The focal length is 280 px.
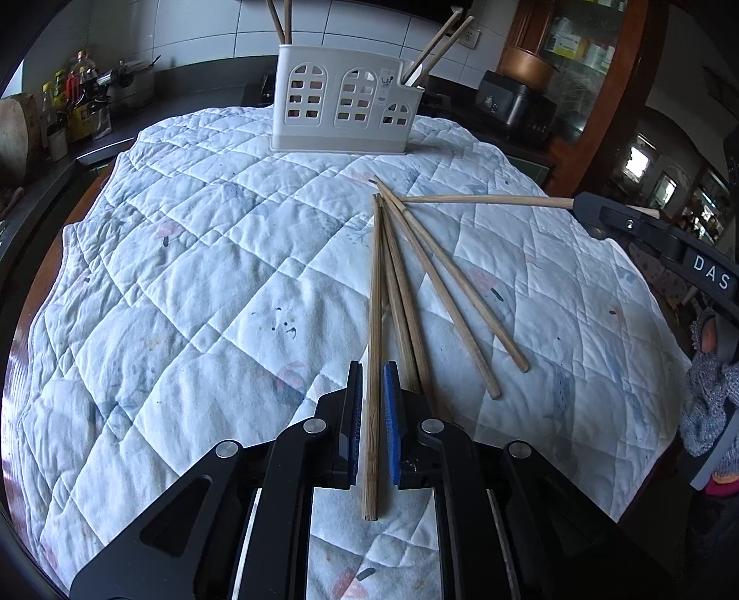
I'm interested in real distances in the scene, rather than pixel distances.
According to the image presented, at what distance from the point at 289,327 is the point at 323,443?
0.099 metres

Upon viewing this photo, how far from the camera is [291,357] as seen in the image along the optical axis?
0.491 ft

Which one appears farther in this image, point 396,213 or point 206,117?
point 206,117

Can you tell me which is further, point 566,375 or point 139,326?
point 566,375

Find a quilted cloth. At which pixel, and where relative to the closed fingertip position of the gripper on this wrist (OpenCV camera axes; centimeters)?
(194, 259), offset (-13.0, -6.4, 4.8)

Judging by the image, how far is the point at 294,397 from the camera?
0.448 feet

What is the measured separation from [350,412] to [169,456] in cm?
10.4

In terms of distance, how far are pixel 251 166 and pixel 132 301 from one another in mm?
203

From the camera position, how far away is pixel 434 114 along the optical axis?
30.42 inches

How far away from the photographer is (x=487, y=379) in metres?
0.159

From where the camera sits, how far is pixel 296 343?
155mm

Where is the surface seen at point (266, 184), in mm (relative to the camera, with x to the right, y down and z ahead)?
(-106, -114, 255)

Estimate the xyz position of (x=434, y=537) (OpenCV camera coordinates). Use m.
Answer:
(0.030, 0.115, 0.099)

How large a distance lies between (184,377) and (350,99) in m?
0.334

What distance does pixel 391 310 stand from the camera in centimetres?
18.3

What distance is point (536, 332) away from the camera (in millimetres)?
201

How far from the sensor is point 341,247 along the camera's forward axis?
214 millimetres

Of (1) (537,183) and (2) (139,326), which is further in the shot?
(1) (537,183)
